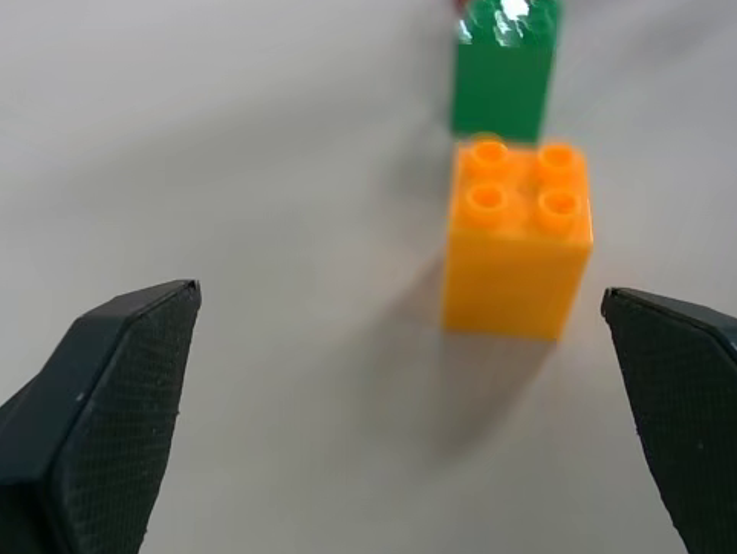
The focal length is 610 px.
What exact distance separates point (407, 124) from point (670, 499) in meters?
0.166

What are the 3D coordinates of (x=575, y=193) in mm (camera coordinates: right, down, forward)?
(47, -19, 138)

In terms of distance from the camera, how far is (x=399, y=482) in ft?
0.439

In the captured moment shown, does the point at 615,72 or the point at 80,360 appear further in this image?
the point at 615,72

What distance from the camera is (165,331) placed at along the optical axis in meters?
0.086

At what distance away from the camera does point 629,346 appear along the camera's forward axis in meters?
0.096

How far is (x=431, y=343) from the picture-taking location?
6.27 inches

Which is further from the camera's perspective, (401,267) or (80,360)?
(401,267)

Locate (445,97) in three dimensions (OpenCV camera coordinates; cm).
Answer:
(2.9, -6.9, 22.9)

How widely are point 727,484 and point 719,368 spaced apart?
1.3 cm

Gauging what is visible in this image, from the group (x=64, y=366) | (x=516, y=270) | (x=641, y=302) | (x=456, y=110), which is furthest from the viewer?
(x=456, y=110)

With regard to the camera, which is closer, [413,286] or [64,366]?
[64,366]

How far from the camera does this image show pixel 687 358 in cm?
7.9

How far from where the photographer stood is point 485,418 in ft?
0.472

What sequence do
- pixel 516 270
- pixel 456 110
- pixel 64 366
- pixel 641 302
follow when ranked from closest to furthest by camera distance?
pixel 64 366
pixel 641 302
pixel 516 270
pixel 456 110

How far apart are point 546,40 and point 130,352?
0.165 meters

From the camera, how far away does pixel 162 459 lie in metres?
0.084

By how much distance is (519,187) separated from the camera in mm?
145

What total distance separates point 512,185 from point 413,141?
76 millimetres

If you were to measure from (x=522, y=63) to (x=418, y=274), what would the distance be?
7.8cm

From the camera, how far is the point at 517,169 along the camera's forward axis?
0.149 metres

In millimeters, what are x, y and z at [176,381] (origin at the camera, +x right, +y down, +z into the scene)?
(-29, 16, 91)
